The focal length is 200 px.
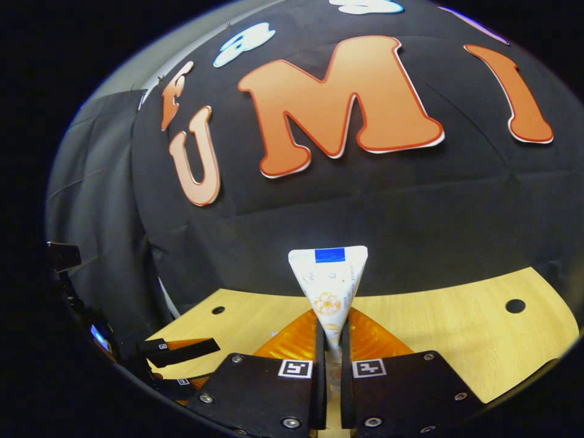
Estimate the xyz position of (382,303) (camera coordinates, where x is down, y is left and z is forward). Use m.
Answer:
(0.226, -0.204, 0.386)

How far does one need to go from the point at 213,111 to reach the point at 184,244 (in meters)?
0.510

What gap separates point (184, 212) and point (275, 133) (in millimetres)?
454

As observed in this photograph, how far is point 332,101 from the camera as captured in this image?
0.280 metres

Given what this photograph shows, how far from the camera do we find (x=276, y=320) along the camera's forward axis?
0.452m

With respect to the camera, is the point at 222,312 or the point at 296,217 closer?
the point at 296,217

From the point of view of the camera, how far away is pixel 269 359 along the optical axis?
0.066 metres

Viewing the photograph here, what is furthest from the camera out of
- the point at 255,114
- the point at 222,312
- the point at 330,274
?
the point at 222,312

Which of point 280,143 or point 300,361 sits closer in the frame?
point 300,361

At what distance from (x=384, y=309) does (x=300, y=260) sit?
372 mm

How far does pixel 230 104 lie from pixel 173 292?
0.780 meters

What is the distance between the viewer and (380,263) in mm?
371

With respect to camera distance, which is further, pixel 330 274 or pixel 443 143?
pixel 443 143

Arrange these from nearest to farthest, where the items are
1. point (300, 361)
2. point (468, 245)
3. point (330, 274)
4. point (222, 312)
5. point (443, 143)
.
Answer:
point (300, 361) < point (330, 274) < point (443, 143) < point (468, 245) < point (222, 312)

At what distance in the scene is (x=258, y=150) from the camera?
1.270 feet

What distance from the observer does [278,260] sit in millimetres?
495

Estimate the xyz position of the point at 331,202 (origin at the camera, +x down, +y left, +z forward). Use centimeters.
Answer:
(-3.5, -7.4, 36.3)

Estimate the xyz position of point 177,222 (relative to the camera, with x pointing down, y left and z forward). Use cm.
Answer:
(1.2, 42.8, 64.3)

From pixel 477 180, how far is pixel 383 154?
17.9 cm

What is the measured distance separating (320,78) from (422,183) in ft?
0.932

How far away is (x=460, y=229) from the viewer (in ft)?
0.861

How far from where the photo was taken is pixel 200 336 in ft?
1.409

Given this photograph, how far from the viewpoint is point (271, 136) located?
359 mm
